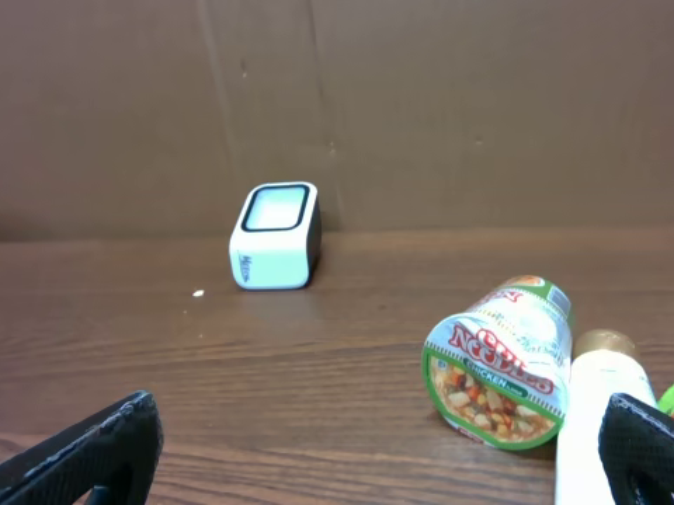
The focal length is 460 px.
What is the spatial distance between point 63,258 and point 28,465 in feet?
2.394

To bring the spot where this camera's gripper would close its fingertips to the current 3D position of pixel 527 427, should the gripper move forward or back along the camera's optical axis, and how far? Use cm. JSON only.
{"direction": "forward", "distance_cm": 17.6}

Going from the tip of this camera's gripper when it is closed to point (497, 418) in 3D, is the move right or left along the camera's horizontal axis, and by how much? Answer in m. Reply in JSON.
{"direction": "right", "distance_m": 0.095}

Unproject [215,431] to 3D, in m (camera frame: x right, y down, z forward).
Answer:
(-0.089, 0.133, 0.346)

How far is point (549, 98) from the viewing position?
0.512m

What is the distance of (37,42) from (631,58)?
750 millimetres

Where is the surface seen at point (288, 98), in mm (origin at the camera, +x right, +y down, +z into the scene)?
(-60, -198, 591)

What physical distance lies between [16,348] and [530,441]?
0.498 m

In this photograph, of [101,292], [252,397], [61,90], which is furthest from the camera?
[61,90]

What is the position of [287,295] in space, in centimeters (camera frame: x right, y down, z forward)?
(-5.3, 4.7, 51.2)

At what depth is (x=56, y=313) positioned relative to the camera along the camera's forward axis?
551 mm

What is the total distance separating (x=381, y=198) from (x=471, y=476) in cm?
40.4

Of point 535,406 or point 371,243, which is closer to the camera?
point 535,406

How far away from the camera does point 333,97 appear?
0.576m

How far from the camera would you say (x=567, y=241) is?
0.532m

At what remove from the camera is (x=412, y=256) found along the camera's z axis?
1.820 ft

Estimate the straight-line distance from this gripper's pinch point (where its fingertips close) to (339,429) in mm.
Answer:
251

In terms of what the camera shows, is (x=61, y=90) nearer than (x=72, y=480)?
No

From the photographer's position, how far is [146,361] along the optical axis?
439 millimetres

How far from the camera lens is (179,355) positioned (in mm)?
440

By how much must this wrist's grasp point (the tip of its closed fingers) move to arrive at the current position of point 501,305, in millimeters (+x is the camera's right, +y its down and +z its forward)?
(101, 0, 197)

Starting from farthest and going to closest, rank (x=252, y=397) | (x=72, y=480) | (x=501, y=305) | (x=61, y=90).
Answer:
(x=61, y=90), (x=252, y=397), (x=501, y=305), (x=72, y=480)

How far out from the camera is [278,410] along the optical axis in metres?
0.355

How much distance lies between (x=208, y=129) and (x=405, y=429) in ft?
1.602

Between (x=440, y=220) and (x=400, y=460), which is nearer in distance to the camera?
(x=400, y=460)

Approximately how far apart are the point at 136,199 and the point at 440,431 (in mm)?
590

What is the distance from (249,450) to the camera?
0.325 m
